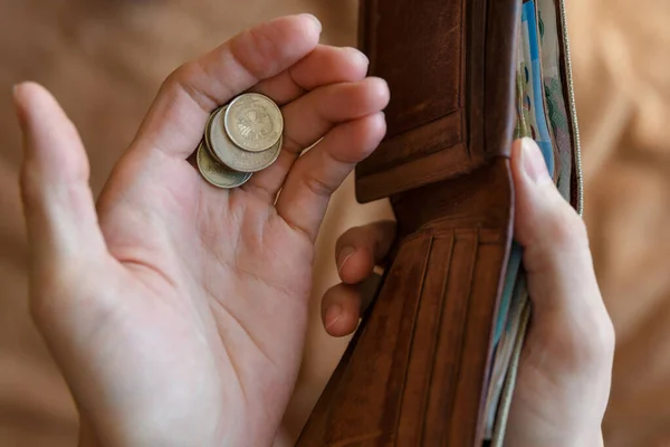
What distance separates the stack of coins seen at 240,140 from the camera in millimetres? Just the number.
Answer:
319
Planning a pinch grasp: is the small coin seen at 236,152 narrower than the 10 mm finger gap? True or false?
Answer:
false
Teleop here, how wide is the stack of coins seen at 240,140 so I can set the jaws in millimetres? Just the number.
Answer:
24
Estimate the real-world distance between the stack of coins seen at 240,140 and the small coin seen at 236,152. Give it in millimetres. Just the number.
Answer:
4
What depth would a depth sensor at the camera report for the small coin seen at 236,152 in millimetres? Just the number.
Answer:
320
